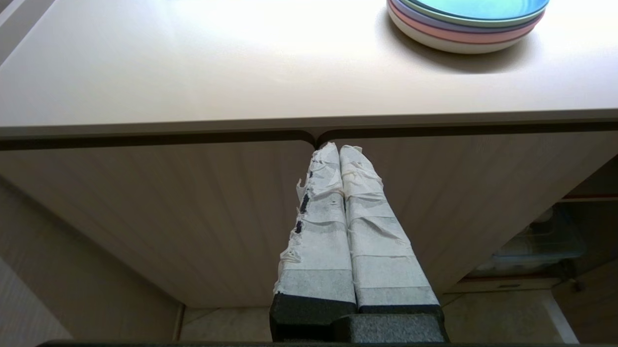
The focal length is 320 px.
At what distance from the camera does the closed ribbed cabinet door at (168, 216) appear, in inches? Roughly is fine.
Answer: Approximately 20 in.
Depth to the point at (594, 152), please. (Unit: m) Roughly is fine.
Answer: Approximately 0.42 m.
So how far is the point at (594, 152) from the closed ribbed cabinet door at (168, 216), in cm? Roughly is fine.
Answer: Approximately 62 cm.
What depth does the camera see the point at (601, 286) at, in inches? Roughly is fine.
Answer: Approximately 35 in.
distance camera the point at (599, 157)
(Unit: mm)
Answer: Approximately 425 mm.
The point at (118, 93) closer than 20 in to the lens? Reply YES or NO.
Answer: YES.
